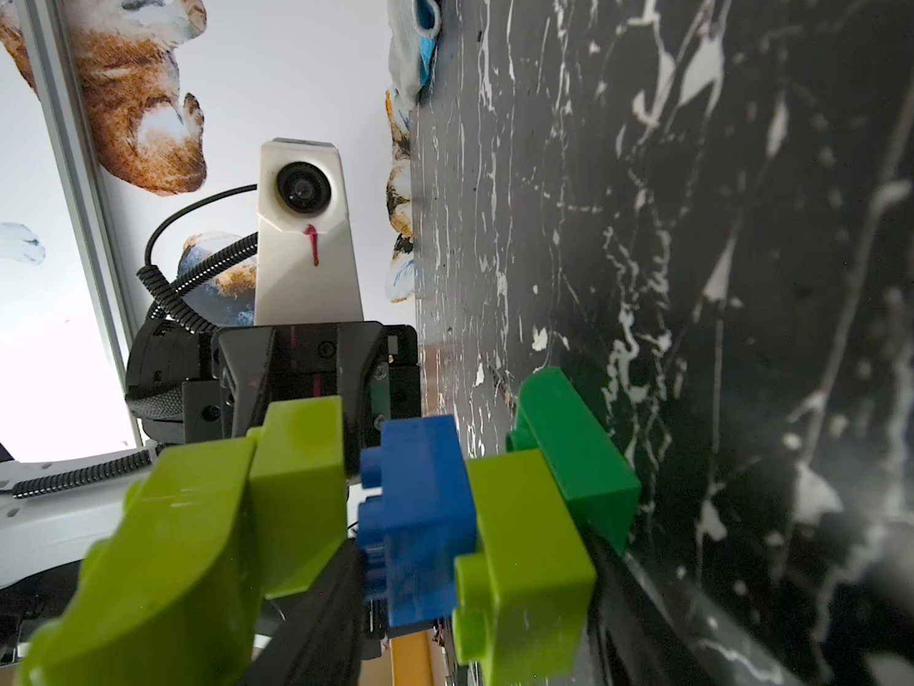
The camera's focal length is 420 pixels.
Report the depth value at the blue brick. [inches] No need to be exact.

3 in

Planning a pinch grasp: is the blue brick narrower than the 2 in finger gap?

yep

